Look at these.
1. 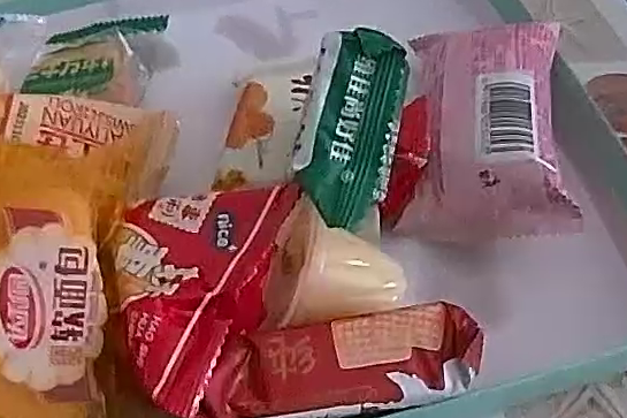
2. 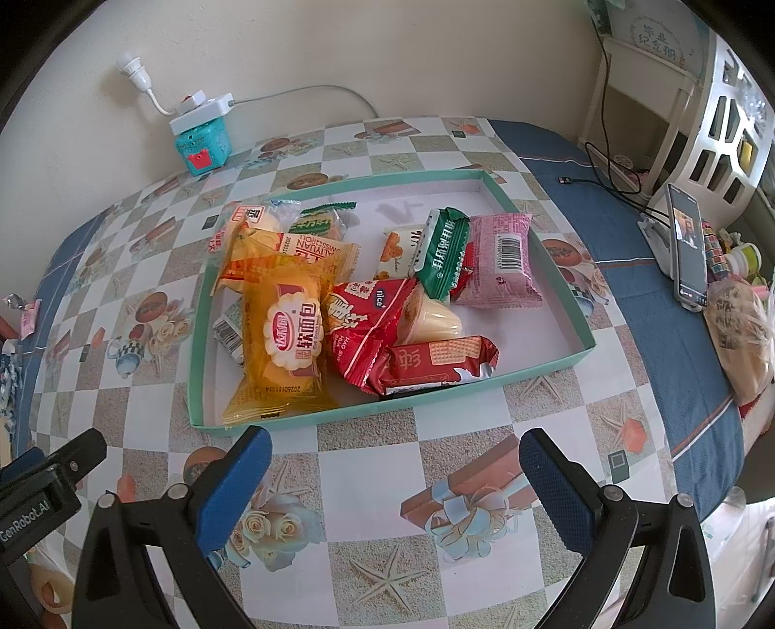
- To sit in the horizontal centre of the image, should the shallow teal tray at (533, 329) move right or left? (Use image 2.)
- Left.
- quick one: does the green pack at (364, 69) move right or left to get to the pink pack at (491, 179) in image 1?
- Right.
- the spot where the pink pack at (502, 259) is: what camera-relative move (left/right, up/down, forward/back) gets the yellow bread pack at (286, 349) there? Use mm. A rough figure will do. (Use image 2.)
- 137 mm right, 64 mm up, 50 mm forward.
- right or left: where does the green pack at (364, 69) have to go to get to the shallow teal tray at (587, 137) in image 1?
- Right.
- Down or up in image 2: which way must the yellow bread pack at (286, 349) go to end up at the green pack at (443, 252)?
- Up.
